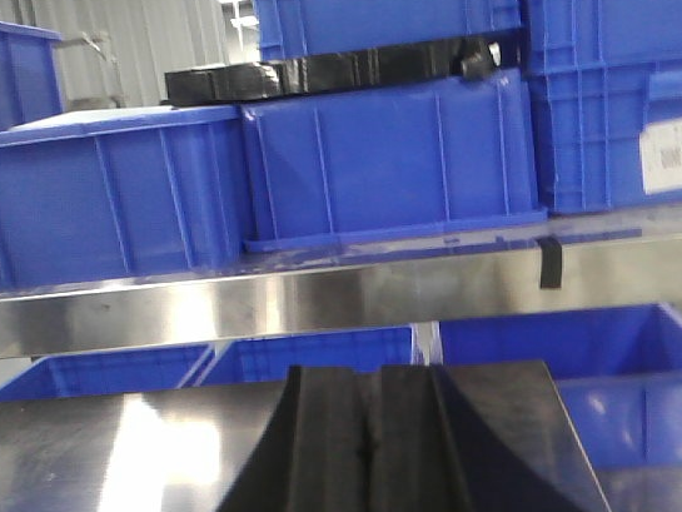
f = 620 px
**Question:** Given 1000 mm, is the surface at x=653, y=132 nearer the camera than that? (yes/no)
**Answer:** Yes.

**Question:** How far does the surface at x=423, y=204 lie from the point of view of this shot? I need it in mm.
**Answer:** The depth of the surface at x=423, y=204 is 691 mm.

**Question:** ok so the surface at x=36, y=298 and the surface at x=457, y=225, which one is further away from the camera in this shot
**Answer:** As for the surface at x=36, y=298 and the surface at x=457, y=225, the farther away is the surface at x=457, y=225.

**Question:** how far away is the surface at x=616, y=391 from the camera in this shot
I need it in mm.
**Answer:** Along the camera's viewing axis, the surface at x=616, y=391 is 1014 mm out.

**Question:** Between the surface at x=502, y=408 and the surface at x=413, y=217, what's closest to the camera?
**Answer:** The surface at x=502, y=408 and the surface at x=413, y=217 differ in depth, and the closer of them is the surface at x=502, y=408.

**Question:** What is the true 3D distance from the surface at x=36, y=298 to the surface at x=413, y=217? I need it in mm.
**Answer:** The Euclidean distance from the surface at x=36, y=298 to the surface at x=413, y=217 measures 384 mm.

